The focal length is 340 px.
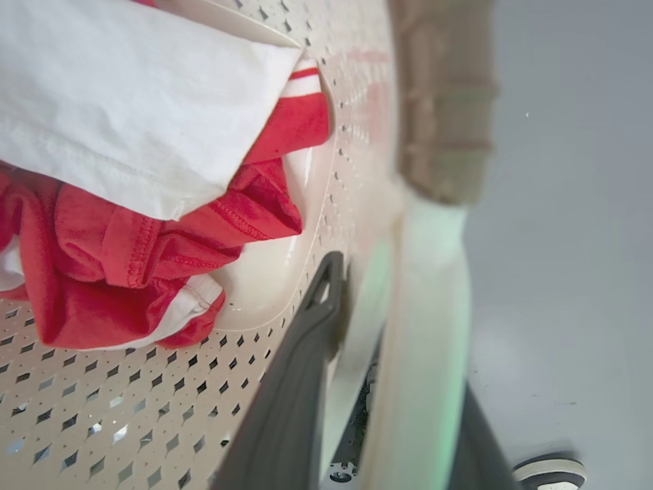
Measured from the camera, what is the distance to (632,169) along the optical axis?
0.329m

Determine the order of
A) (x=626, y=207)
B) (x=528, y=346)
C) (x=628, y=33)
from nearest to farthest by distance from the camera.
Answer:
(x=628, y=33)
(x=626, y=207)
(x=528, y=346)

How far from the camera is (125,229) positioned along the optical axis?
0.171 meters

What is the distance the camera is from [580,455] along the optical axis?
56.6 cm

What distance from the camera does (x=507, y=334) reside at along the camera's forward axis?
0.453 m

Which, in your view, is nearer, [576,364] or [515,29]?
[515,29]

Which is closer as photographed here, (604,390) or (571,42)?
(571,42)

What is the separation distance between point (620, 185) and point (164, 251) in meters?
0.445

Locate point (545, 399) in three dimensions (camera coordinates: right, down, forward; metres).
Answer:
(0.350, 0.249, 0.506)

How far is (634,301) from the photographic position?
15.97 inches

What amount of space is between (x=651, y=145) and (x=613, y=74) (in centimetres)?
9.4

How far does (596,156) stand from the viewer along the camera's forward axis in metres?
0.328

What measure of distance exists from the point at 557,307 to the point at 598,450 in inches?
14.59

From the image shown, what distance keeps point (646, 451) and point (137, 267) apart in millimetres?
869

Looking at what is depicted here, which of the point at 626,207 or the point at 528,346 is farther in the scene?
the point at 528,346

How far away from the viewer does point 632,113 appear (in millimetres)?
304

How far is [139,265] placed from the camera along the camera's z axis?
0.176 metres

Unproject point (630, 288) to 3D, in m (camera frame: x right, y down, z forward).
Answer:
(0.396, 0.057, 0.397)

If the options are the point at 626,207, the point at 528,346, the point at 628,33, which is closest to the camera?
the point at 628,33

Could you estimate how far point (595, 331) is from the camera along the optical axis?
435mm

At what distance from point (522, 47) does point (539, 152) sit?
10.5cm

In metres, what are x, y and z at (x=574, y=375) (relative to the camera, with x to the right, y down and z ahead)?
(0.379, 0.201, 0.477)

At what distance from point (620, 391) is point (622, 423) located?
0.293 ft
